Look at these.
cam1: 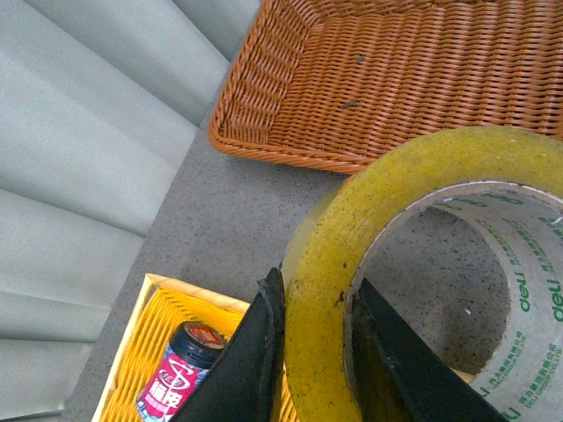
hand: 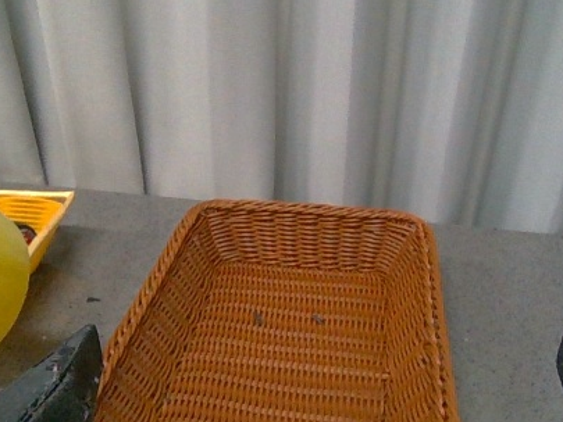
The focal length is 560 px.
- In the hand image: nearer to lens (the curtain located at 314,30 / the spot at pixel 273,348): the spot at pixel 273,348
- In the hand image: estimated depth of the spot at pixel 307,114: 65.9 cm
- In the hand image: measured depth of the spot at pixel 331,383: 43.5 cm
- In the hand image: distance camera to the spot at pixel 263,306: 51.8 cm
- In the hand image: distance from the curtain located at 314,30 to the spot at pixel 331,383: 37.4 cm
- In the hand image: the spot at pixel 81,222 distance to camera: 67.0 cm
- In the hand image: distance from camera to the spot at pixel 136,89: 67.7 cm
